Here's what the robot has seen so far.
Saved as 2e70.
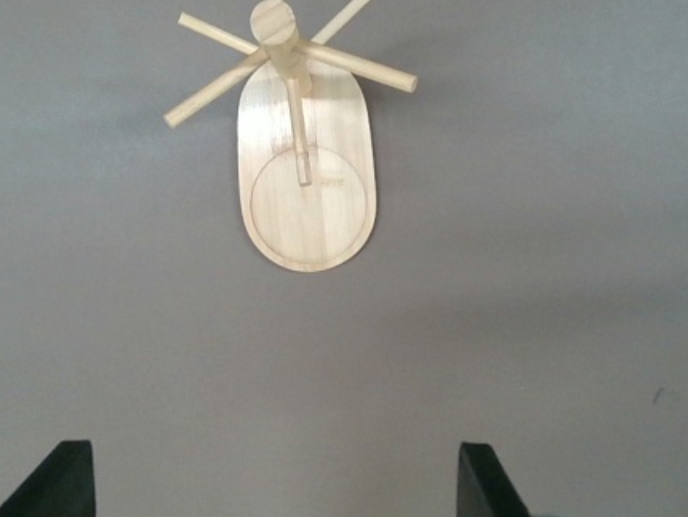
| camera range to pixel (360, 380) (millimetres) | 667 |
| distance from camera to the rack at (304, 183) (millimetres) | 620 |
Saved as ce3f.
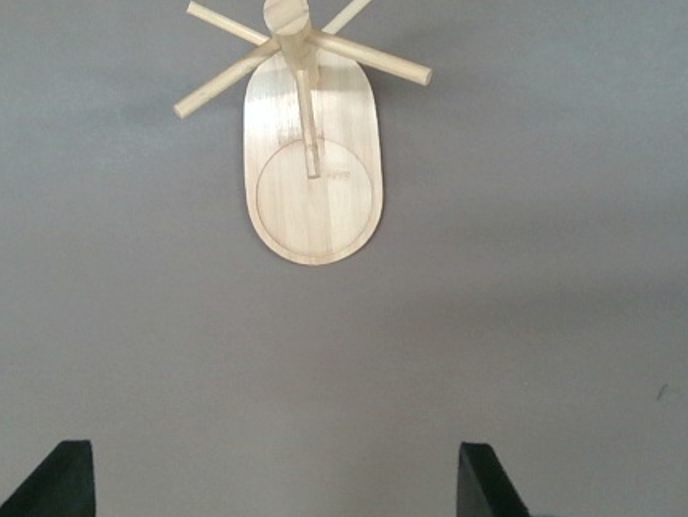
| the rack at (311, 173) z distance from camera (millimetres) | 614 |
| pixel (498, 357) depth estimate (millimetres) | 665 |
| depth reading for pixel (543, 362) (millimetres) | 667 |
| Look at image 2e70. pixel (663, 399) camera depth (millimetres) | 677 |
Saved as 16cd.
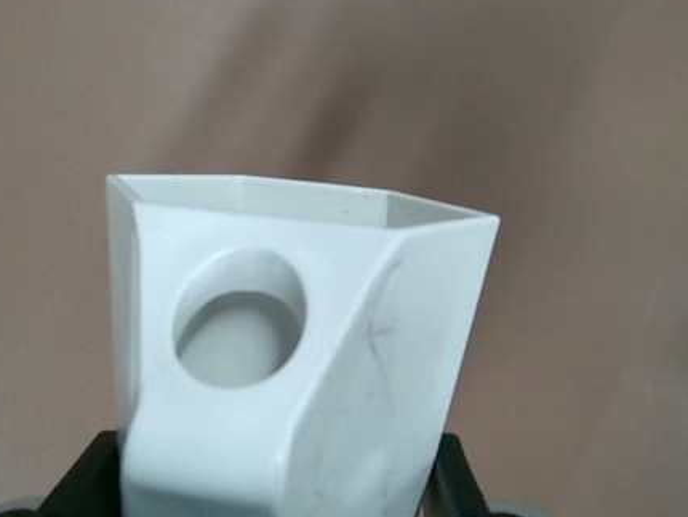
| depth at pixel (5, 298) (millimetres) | 456 |
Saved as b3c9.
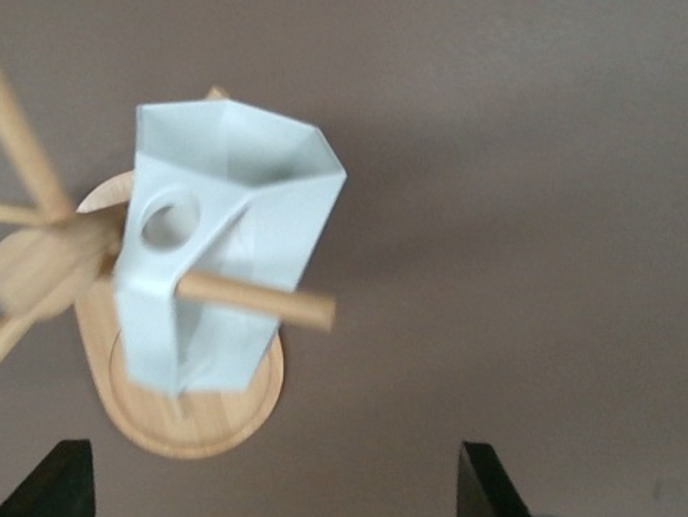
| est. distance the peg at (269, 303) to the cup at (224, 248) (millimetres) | 23 |
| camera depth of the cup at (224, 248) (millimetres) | 197 |
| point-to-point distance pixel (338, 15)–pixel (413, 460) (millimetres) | 354 |
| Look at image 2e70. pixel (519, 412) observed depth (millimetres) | 675 |
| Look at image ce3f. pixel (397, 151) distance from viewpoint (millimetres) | 629 |
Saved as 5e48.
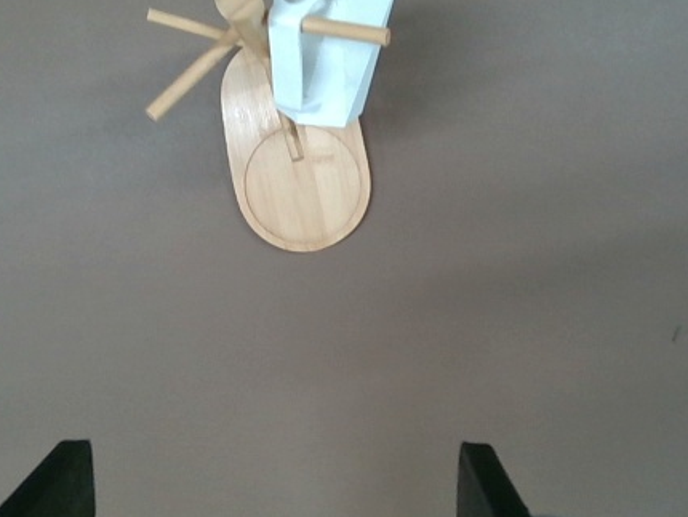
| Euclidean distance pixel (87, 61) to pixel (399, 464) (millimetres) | 538 |
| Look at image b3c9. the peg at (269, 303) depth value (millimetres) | 192 |
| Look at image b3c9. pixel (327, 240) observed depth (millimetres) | 474 |
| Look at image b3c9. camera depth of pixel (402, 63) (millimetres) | 469 |
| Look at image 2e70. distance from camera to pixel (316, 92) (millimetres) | 612 |
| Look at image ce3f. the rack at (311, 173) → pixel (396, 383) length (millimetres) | 240 |
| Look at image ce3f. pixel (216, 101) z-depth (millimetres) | 616 |
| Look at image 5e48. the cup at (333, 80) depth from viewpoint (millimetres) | 391 |
